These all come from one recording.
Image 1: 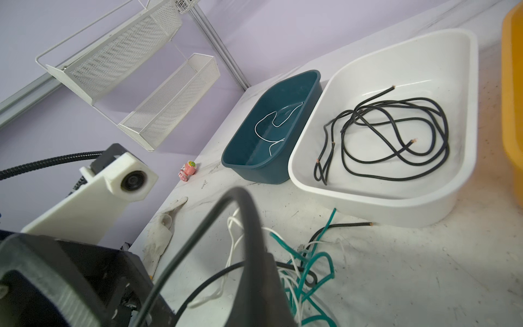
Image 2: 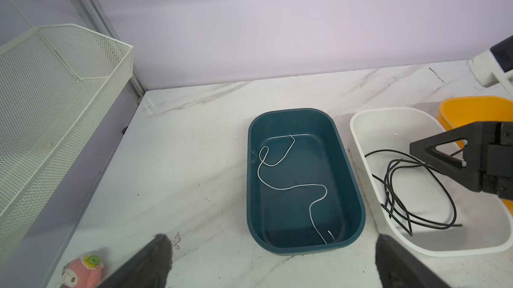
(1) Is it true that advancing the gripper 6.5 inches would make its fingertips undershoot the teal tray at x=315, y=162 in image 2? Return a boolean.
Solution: true
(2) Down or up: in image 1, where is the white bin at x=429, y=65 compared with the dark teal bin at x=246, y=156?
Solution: up
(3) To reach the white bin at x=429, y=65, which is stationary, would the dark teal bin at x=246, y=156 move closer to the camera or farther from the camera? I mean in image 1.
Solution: closer
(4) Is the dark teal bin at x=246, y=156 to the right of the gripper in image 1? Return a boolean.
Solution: false
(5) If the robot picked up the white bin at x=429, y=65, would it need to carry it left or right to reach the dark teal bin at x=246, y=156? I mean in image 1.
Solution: left
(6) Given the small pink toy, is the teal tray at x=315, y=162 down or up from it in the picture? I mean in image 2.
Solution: up
